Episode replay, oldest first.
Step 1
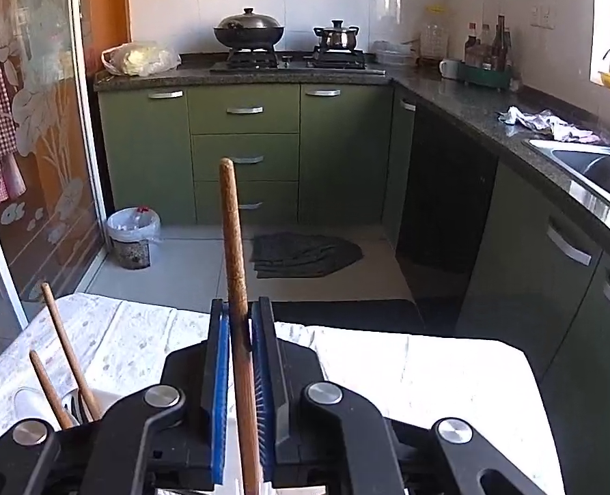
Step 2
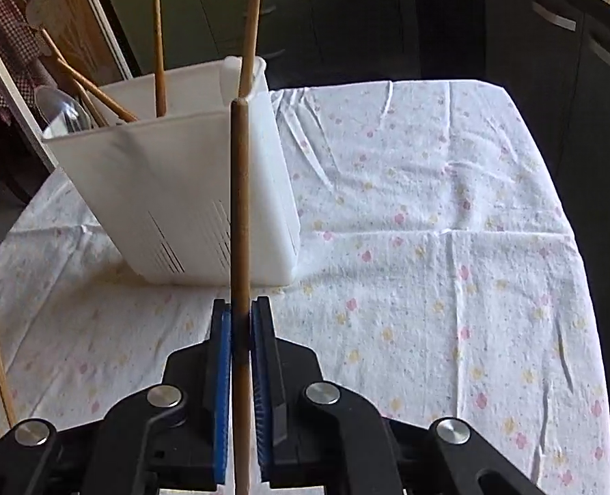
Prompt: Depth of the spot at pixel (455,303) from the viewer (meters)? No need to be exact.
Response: The spot at pixel (455,303) sits about 0.3 m away.

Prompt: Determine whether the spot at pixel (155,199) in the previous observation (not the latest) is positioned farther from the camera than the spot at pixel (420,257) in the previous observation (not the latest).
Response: yes

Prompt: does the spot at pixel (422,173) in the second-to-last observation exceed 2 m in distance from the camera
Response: no

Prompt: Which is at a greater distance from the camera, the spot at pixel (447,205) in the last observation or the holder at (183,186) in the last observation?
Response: The farther one is the spot at pixel (447,205) in the last observation.

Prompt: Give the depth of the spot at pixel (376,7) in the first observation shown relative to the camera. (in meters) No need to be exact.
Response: The depth is 2.0 m.

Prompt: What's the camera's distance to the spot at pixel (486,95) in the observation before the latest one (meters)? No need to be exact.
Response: It's about 1.4 m away.

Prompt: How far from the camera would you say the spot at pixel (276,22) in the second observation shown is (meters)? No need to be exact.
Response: I'd say 1.7 m.

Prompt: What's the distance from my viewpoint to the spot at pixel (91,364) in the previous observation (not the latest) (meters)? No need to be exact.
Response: I'd estimate 0.4 m.

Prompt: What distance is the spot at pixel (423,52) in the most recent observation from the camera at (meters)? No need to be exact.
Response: It's roughly 1.5 m from the lens.

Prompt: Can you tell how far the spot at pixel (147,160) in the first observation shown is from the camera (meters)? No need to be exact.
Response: Approximately 1.7 m.

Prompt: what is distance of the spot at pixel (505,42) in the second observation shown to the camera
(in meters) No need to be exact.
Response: About 0.8 m from the camera.

